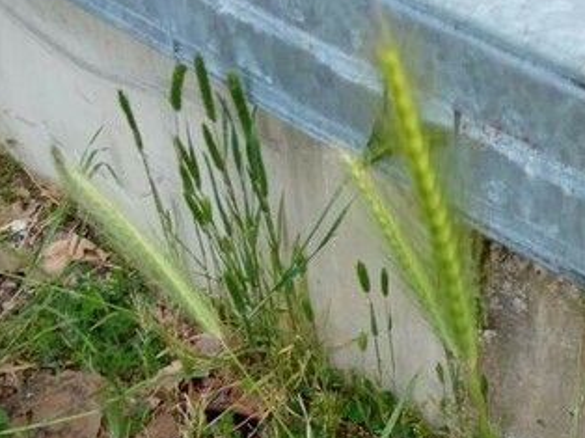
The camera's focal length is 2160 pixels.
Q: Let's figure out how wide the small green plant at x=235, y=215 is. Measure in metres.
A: 0.1m
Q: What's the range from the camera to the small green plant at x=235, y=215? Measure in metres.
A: 1.4m
